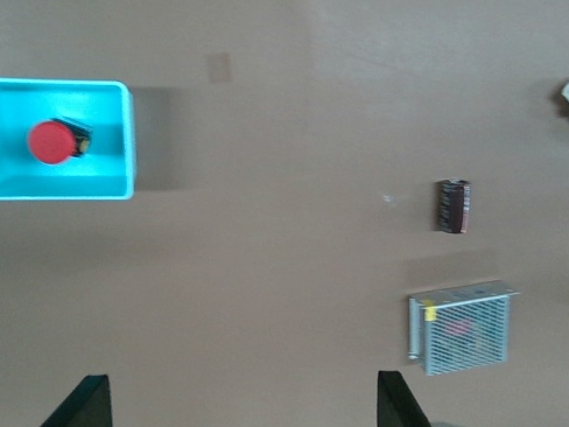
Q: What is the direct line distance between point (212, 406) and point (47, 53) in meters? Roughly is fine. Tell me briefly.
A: The actual distance between point (212, 406) and point (47, 53) is close to 0.46 m.
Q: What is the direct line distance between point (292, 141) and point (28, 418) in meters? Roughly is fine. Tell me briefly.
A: The actual distance between point (292, 141) and point (28, 418) is close to 0.46 m.
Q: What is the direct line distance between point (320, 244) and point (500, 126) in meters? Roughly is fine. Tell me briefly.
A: The actual distance between point (320, 244) and point (500, 126) is close to 0.26 m.
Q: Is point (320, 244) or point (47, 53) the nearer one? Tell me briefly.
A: Between point (47, 53) and point (320, 244), the nearer to the camera turns out to be point (47, 53).
